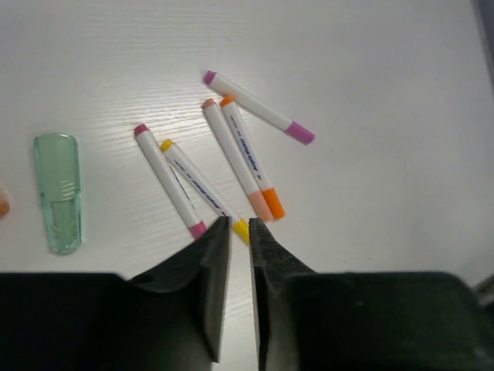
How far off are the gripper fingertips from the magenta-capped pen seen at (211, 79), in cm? Approximately 16.7 cm.
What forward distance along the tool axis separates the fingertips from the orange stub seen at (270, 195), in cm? Close to 9.0 cm.
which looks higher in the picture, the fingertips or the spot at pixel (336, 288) In the picture, the fingertips appear higher than the spot at pixel (336, 288).
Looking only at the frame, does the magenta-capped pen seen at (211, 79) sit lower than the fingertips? No.
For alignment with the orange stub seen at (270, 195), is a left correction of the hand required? no
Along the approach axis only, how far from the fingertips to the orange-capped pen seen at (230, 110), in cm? 14.6 cm from the fingertips.
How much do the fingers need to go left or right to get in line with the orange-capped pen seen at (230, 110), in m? Just about 0.011 m left.
